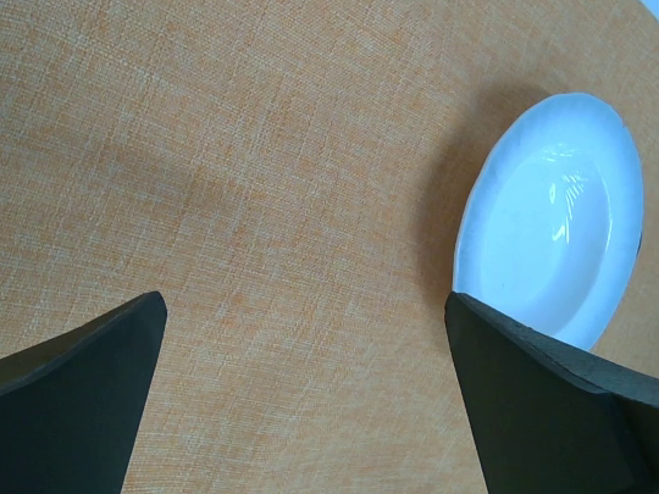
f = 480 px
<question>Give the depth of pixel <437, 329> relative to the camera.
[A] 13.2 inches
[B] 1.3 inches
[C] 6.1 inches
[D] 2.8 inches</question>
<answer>A</answer>
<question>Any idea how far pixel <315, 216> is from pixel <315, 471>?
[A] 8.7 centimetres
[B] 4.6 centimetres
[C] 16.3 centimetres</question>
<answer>C</answer>
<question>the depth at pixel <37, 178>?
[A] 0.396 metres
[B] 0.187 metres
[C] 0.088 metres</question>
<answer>B</answer>
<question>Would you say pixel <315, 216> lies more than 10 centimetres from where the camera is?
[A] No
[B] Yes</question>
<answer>B</answer>
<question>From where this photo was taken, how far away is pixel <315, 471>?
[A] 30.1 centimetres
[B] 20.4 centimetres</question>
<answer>A</answer>
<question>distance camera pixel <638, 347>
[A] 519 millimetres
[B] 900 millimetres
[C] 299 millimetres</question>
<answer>A</answer>
